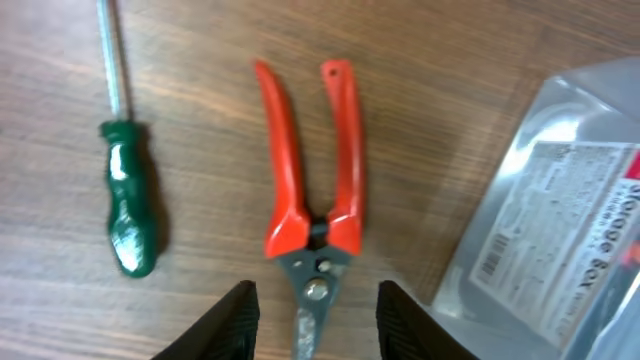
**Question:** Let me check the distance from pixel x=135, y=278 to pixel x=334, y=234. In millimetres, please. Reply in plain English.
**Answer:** Going straight from pixel x=135, y=278 to pixel x=334, y=234 covers 97 mm.

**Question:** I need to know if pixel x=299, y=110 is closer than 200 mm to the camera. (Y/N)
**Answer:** Y

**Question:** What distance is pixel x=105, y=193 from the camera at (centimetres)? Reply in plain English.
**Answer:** The range from the camera to pixel x=105, y=193 is 15.4 cm.

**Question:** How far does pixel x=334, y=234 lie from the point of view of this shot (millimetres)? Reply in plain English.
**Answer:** The distance between the lens and pixel x=334, y=234 is 166 mm.

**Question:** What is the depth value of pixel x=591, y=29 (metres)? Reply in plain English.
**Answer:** The distance between the lens and pixel x=591, y=29 is 0.184 m.

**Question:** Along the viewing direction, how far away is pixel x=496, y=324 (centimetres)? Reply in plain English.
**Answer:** Pixel x=496, y=324 has a depth from the camera of 14.4 cm.

